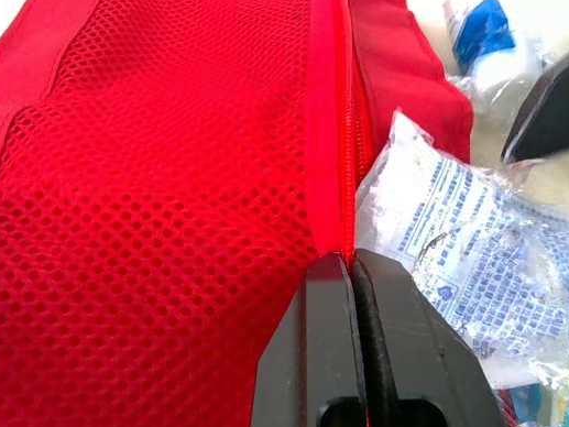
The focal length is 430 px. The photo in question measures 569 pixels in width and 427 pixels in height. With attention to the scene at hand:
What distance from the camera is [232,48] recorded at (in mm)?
153

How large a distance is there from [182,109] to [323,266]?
0.244ft

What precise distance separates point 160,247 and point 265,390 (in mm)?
53

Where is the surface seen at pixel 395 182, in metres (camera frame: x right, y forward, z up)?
(0.030, 0.115, 0.008)

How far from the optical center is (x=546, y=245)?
0.389 feet

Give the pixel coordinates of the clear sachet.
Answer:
(472,277)

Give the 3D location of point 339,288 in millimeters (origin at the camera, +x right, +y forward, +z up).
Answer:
(9, 73, -13)

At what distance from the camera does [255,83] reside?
0.454 feet

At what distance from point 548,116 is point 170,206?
4.86 inches

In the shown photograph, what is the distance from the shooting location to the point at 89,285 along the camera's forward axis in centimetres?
9.9

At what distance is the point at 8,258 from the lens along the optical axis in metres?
0.101

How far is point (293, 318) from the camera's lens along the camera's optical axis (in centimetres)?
7.0

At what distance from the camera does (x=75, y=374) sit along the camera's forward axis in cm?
9.0

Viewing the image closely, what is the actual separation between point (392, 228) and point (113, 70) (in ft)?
0.338

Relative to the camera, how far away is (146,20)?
16.1cm

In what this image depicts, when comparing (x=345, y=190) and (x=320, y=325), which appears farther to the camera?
(x=345, y=190)

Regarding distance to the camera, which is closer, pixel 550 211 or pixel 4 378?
pixel 4 378

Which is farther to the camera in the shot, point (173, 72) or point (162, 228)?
point (173, 72)
